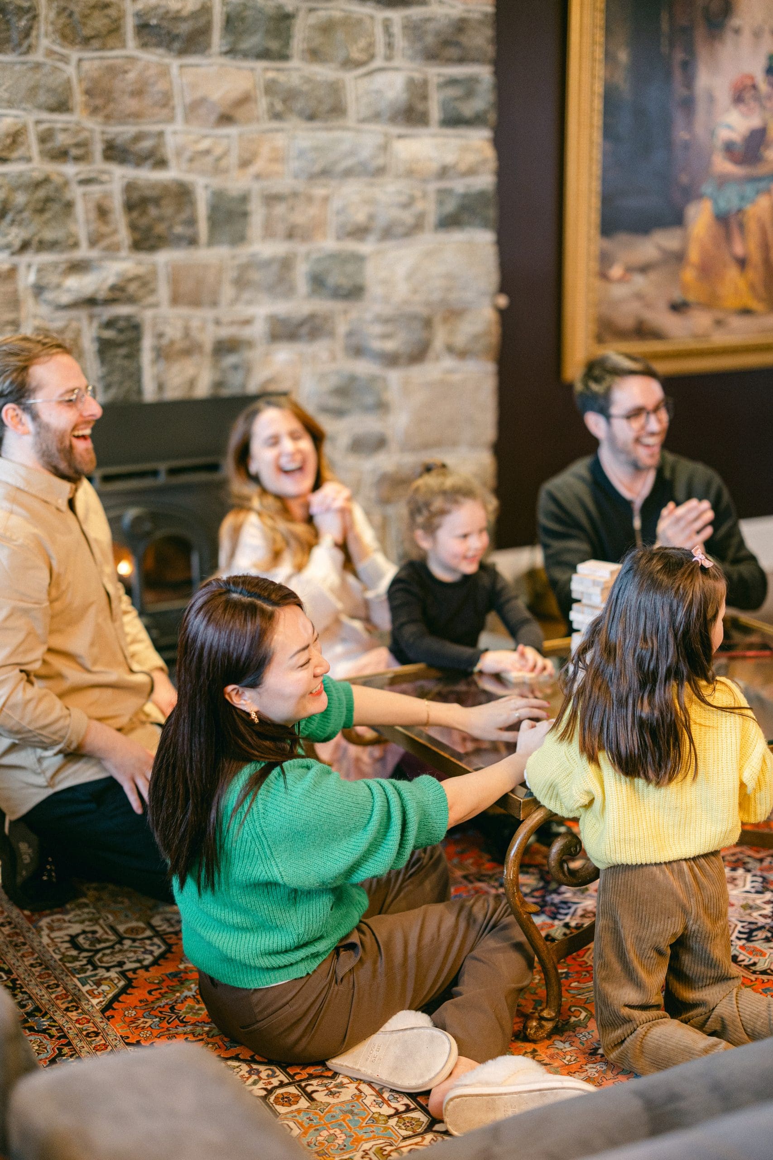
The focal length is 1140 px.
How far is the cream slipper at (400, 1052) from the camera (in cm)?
191.3
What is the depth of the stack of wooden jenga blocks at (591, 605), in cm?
252.5
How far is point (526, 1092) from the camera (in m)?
1.752
